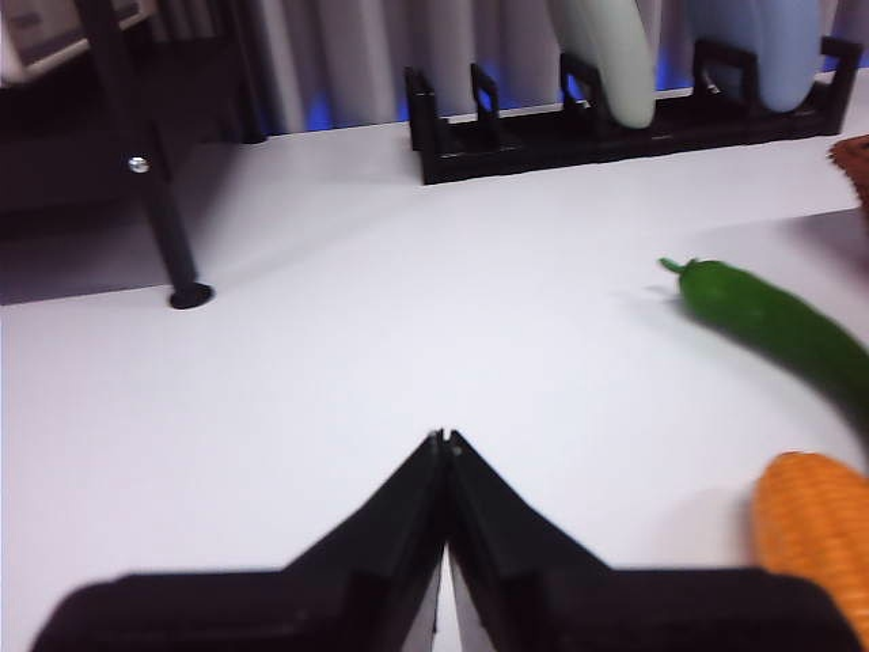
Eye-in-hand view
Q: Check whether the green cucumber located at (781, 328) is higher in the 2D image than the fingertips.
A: yes
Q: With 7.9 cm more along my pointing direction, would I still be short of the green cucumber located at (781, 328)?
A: yes
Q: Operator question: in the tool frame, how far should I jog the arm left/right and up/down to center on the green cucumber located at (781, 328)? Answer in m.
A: right 0.164 m / down 0.034 m
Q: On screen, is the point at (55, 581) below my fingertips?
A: yes
